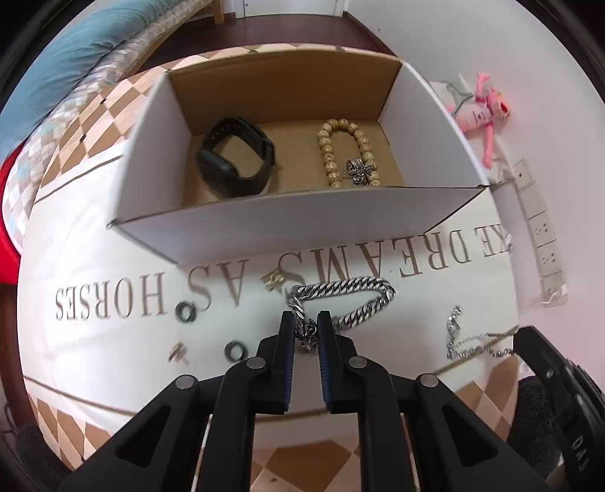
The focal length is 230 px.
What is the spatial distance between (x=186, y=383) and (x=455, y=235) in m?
0.200

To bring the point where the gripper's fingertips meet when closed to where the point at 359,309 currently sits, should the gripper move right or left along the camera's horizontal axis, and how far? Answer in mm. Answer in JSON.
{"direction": "right", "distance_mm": 35}

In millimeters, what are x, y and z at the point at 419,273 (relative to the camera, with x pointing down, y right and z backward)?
(11, 82, -149)

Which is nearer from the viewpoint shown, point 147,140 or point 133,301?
point 147,140

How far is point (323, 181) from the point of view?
0.161m

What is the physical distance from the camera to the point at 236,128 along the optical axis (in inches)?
6.14

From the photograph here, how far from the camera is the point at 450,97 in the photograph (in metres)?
0.560

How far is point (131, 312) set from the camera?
127 millimetres

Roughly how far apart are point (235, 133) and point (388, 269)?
0.155m

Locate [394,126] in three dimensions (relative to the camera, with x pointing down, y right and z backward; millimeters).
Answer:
(-108, 75, -161)

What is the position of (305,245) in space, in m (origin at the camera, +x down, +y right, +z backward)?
(-0.007, 0.001, -0.138)

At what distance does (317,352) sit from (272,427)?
5.9 cm

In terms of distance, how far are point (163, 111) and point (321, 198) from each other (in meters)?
0.122

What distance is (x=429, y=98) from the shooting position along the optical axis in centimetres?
10.9

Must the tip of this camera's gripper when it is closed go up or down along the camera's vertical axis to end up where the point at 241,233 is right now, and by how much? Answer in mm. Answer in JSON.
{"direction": "up", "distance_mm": 46}

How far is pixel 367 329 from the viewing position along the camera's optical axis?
0.137m

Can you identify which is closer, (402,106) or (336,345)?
(336,345)

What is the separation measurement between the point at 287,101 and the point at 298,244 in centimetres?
11.6

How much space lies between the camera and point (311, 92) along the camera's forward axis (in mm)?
147

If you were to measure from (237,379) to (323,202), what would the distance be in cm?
7.2

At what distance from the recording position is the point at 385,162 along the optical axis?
0.556 feet

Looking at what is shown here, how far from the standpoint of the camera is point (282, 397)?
0.068 meters

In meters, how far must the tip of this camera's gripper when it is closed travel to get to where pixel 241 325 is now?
0.038

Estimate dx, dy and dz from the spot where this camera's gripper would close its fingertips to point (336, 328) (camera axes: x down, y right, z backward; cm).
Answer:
(0.9, 2.0, -0.6)

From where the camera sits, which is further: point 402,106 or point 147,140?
point 402,106

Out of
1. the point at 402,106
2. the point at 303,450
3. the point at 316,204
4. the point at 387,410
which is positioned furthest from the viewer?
the point at 402,106

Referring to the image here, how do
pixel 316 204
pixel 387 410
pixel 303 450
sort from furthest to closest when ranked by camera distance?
pixel 303 450, pixel 316 204, pixel 387 410
